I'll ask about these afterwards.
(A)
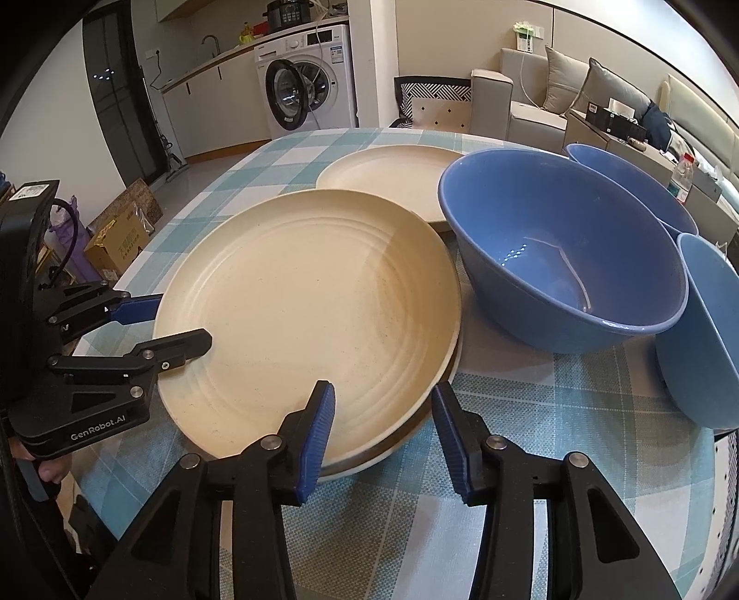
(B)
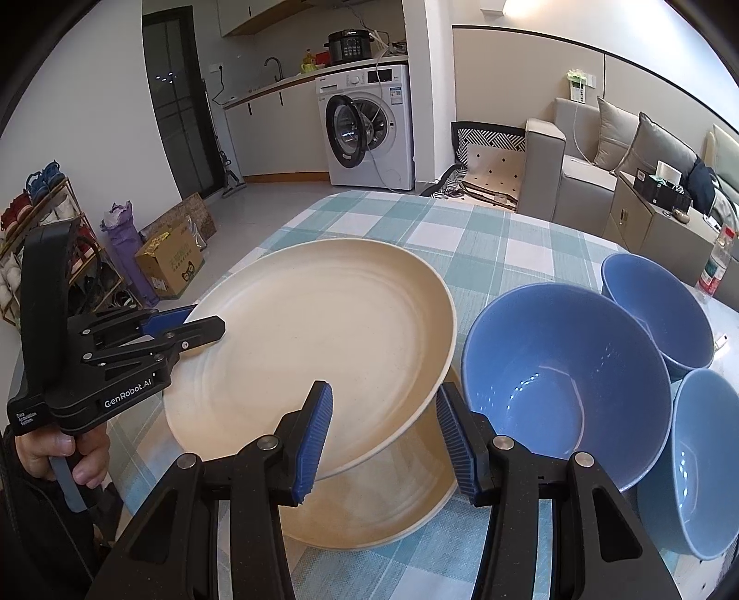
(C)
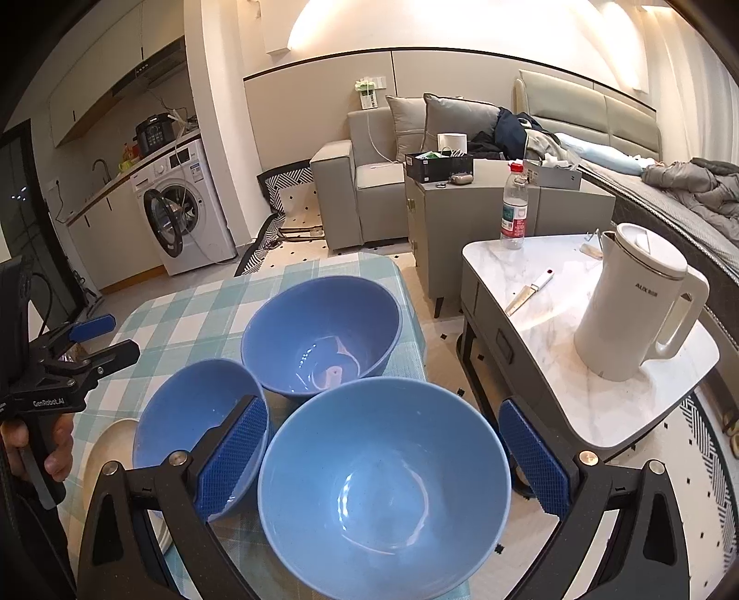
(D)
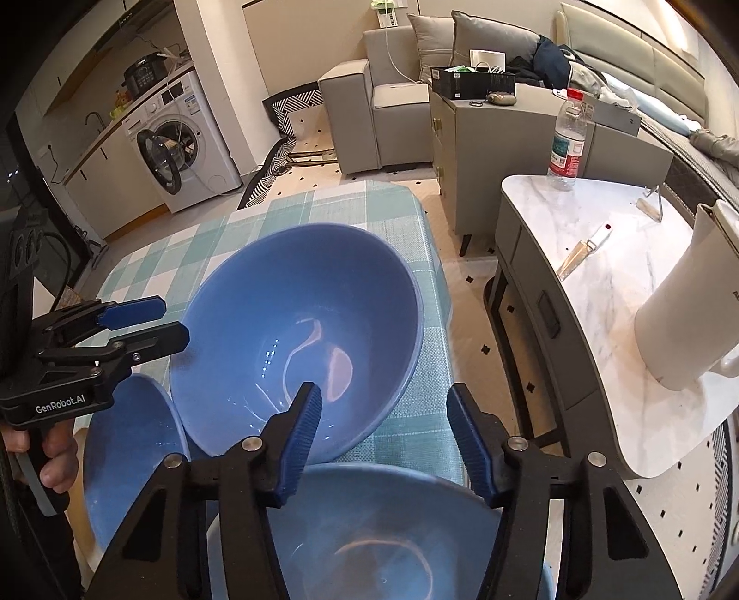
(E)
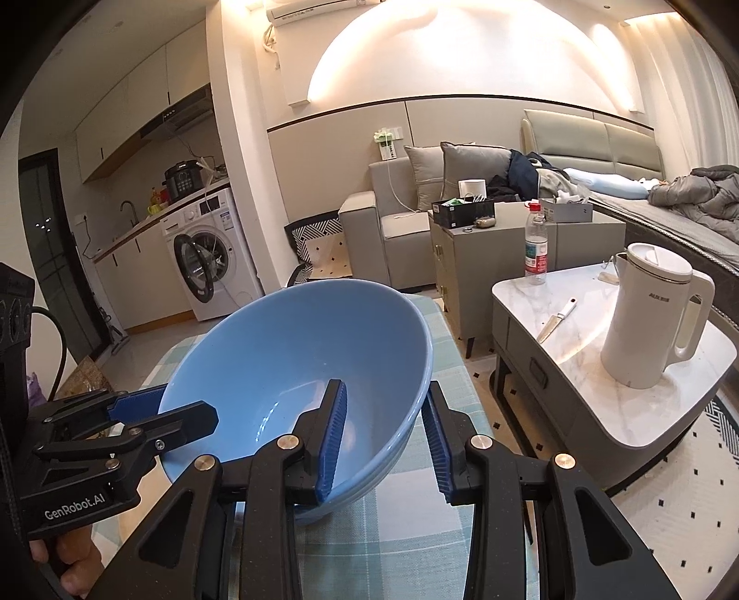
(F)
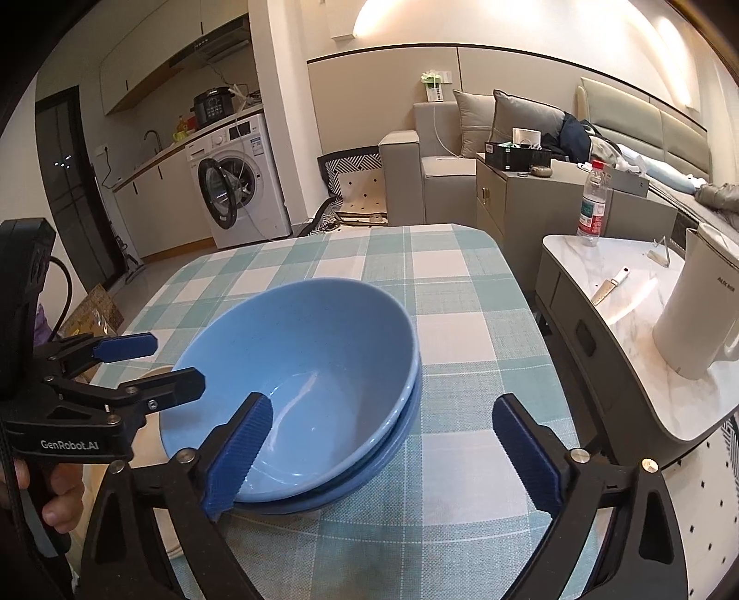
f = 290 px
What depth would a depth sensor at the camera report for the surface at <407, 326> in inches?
about 6.3 inches
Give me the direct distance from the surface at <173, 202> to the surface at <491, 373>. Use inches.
about 93.4 inches
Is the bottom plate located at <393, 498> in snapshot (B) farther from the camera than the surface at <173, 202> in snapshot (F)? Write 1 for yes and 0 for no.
0
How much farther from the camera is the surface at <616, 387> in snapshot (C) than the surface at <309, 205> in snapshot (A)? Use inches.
5.2 inches
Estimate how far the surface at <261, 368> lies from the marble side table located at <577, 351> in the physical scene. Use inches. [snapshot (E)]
about 21.5 inches
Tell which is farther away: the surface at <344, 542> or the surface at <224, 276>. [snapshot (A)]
the surface at <224, 276>
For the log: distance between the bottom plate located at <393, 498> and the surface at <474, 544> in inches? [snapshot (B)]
about 2.9 inches
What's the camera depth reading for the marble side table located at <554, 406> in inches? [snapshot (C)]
about 14.2 inches
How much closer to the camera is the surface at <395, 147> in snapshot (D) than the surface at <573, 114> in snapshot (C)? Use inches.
11.0 inches
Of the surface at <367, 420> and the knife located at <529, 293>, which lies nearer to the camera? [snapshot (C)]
the surface at <367, 420>
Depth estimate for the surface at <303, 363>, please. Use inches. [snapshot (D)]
about 8.3 inches
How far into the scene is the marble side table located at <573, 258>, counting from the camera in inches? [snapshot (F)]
about 21.1 inches
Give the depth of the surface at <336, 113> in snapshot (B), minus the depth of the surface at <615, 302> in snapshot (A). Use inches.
48.0 inches
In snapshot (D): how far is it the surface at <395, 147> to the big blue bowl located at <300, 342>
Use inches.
about 45.8 inches
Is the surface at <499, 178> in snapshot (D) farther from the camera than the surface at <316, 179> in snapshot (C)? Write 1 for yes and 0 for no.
0
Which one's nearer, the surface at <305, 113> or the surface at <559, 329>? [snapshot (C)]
the surface at <559, 329>
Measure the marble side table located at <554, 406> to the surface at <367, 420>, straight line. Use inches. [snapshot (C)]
about 12.3 inches
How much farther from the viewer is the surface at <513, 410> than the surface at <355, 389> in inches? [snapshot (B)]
about 2.0 inches
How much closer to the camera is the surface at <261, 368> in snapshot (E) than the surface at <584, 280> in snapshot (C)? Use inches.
14.1 inches
